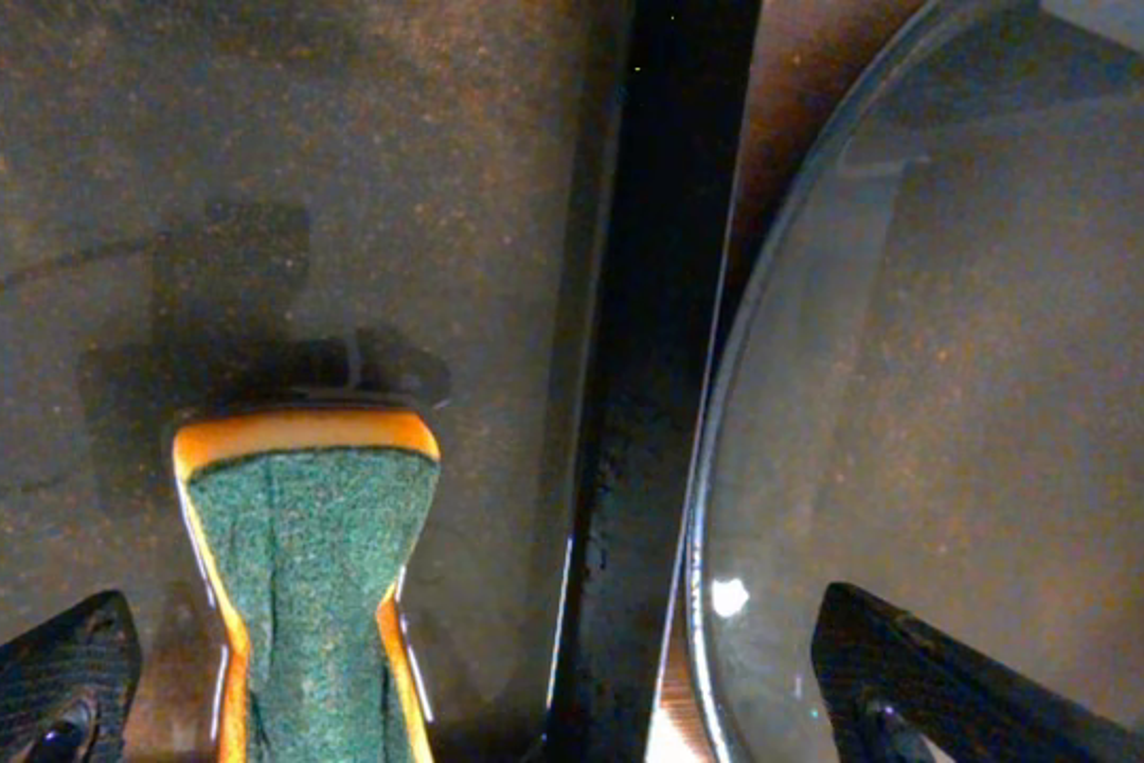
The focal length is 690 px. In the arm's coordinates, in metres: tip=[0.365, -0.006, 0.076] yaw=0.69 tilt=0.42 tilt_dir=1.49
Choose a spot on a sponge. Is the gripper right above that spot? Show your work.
Sponge: pixel (310, 562)
Going straight down, the gripper lands at: (402, 509)
Error right in the image: about -0.019 m
Error up in the image: about -0.009 m
Image right, in the arm's axes = (cos(yaw), sin(yaw)) = (cos(0.69), sin(0.69)) = (0.771, 0.637)
Image up, in the arm's axes = (-sin(yaw), cos(yaw)) = (-0.637, 0.771)
Move = error right * image right + error up * image up = -0.019 * (0.771, 0.637) + (-0.009) * (-0.637, 0.771) = (-0.009, -0.019) m
Target = tip + move = (0.365, -0.006) + (-0.009, -0.019) = (0.356, -0.025) m
Distance to move = sqrt((-0.009)^2 + (-0.019)^2) = 0.021 m
Lined up (within 0.02 m)? 0.021 >= 0.02, so no
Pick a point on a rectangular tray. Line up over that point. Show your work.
Rectangular tray: pixel (54, 253)
Going straight down, the gripper lands at: (402, 509)
Error right in the image: about -0.067 m
Error up in the image: about 0.052 m
Image right, in the arm's axes = (cos(yaw), sin(yaw)) = (cos(0.69), sin(0.69)) = (0.771, 0.637)
Image up, in the arm's axes = (-sin(yaw), cos(yaw)) = (-0.637, 0.771)
Move = error right * image right + error up * image up = -0.067 * (0.771, 0.637) + 0.052 * (-0.637, 0.771) = (-0.085, -0.003) m
Target = tip + move = (0.365, -0.006) + (-0.085, -0.003) = (0.280, -0.009) m
Distance to move = sqrt((-0.085)^2 + (-0.003)^2) = 0.085 m
Already lined up (within 0.02 m)? 0.085 >= 0.02, so no
